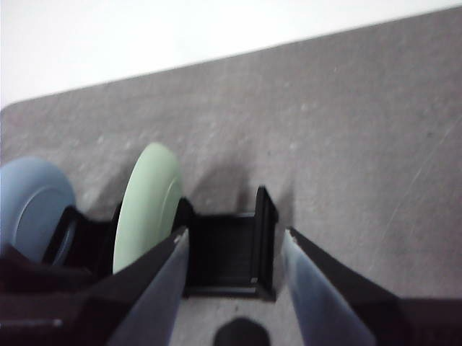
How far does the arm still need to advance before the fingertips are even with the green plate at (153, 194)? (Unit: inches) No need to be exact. 7
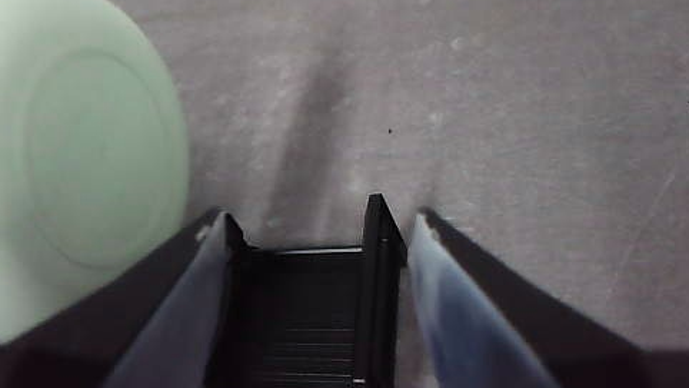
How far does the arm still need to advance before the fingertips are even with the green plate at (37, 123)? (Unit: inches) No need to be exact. 7
